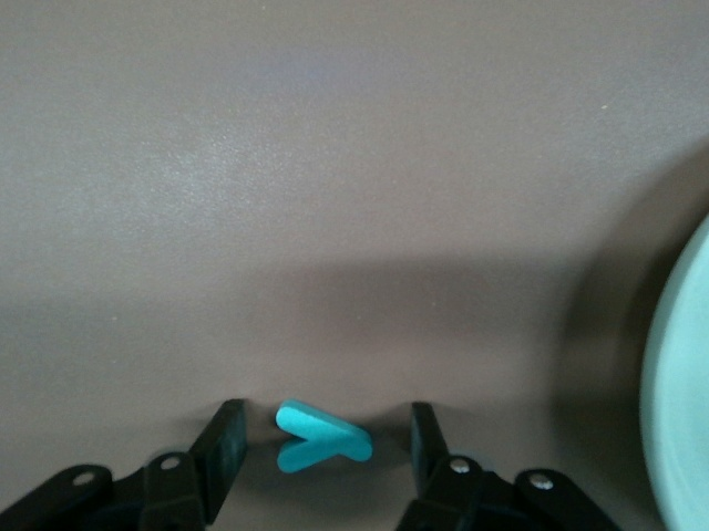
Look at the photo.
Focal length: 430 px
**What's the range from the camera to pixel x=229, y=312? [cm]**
Its depth is about 15.0 cm.

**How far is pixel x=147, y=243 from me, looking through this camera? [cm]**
I'd say 14.8 cm.

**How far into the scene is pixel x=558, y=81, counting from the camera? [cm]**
14.3 cm, roughly.

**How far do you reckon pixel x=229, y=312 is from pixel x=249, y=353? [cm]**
Looks like 1.6 cm.

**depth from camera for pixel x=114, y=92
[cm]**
It's roughly 14.5 cm from the lens.

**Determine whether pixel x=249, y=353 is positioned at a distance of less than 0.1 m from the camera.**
no

